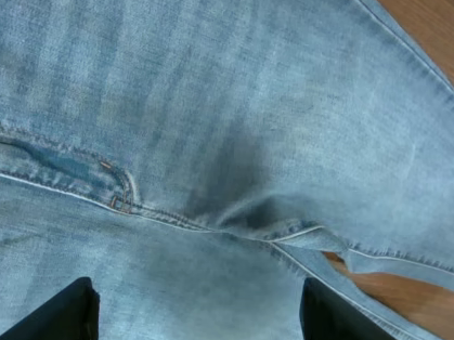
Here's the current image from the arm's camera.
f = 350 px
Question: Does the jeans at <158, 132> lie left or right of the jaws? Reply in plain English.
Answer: To reach the jeans at <158, 132>, the hand has to go left.

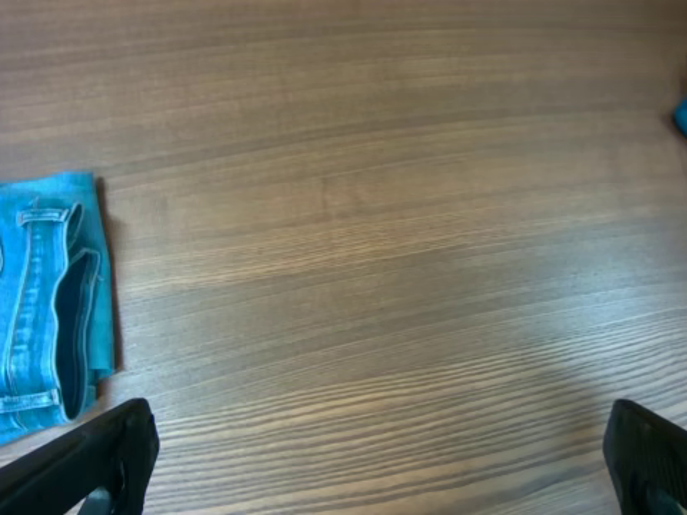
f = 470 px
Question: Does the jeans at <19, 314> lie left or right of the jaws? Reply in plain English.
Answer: To reach the jeans at <19, 314>, the hand has to go left.

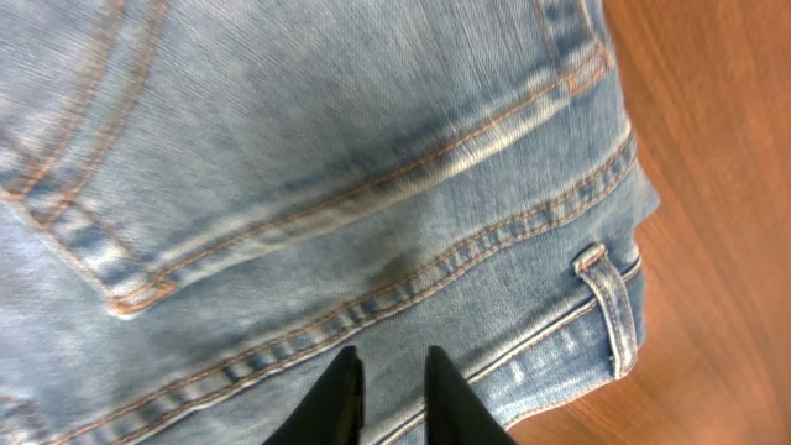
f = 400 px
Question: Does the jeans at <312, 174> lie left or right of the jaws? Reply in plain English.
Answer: To reach the jeans at <312, 174>, the hand has to go left.

